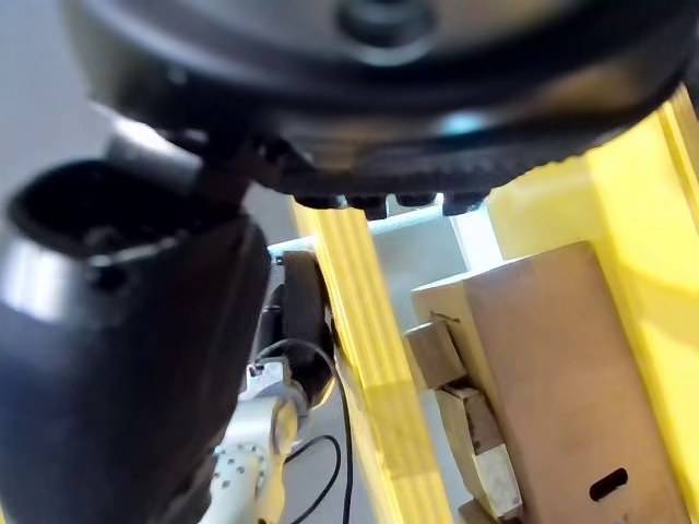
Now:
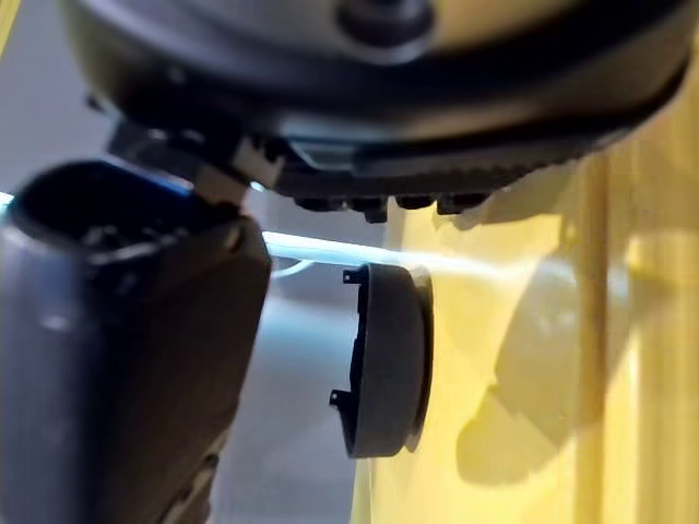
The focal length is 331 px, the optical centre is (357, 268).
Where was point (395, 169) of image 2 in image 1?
on the gripper
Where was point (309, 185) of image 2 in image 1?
on the gripper
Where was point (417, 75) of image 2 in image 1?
on the gripper
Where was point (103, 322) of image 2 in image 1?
on the gripper
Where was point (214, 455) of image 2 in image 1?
on the gripper
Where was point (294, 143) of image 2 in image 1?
on the gripper
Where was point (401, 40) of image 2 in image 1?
on the gripper
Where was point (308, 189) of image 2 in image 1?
on the gripper
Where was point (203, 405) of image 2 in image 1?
on the gripper
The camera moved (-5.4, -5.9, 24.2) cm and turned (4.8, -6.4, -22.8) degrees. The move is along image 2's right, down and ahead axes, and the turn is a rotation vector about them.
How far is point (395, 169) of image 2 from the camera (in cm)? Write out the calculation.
In image 1: it moves with the camera, so can't triangulate
Depth ≈ 6.3 cm
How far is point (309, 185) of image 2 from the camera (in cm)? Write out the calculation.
In image 1: it moves with the camera, so can't triangulate
Depth ≈ 7.6 cm
